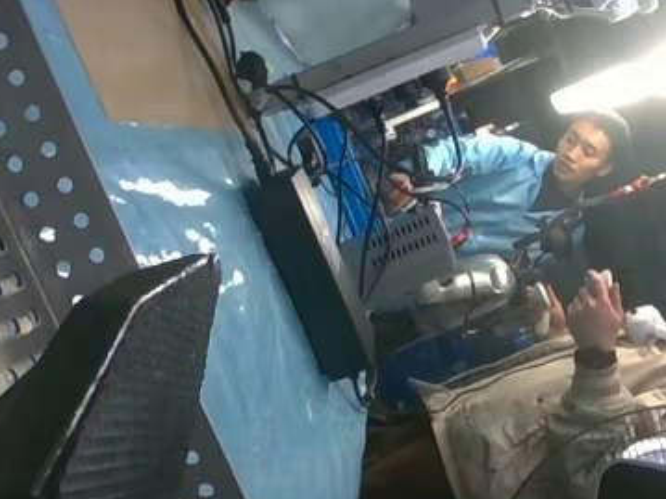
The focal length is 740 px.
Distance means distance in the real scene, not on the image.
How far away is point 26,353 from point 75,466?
0.215 metres

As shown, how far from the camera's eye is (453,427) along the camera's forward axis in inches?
43.54

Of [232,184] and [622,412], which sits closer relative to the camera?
[232,184]

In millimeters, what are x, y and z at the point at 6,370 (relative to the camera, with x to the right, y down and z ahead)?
(-107, 40, 248)

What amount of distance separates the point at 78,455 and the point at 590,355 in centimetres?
106.4

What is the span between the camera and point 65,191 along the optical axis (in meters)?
0.280

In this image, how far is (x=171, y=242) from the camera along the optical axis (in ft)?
1.469

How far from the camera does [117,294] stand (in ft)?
0.279

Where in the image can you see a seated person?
(535, 158)

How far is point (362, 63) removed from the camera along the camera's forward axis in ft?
2.683

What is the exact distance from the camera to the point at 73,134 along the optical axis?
0.910 ft

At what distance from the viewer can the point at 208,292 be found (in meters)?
0.105

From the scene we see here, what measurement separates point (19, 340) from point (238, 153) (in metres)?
0.479

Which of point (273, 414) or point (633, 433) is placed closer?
point (273, 414)

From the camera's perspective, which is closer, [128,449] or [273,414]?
[128,449]

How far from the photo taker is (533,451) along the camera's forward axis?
1050 millimetres

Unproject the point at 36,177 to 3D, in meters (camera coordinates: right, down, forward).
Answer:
(-0.111, -0.027, 0.279)

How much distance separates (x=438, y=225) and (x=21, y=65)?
79.8 cm
